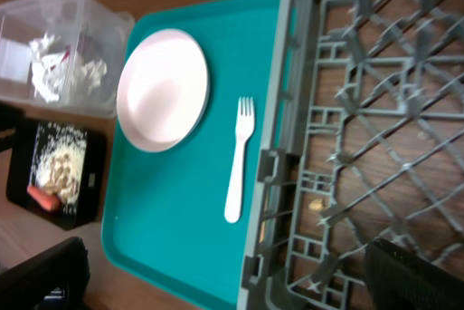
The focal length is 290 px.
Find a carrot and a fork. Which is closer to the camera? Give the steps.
Carrot: pixel (46, 200), depth ≈ 58.1 cm
Fork: pixel (245, 109), depth ≈ 37.9 cm
Depths: 37.9 < 58.1
Closer to the camera: fork
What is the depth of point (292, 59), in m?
0.294
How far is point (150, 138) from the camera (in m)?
0.465
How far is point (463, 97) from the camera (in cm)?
25.4
